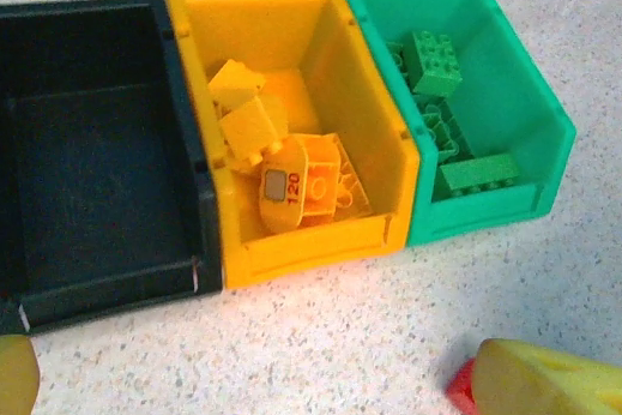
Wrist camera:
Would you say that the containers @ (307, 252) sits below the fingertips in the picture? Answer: No.
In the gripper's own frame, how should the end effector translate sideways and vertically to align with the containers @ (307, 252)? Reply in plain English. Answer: The in-plane displacement from the gripper axis to the containers @ (307, 252) amounts to 0.032 m right and 0.085 m down.
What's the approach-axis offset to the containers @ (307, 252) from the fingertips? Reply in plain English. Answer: Along the gripper's pointing direction, the containers @ (307, 252) lie ahead of the fingertips by 0.164 m.
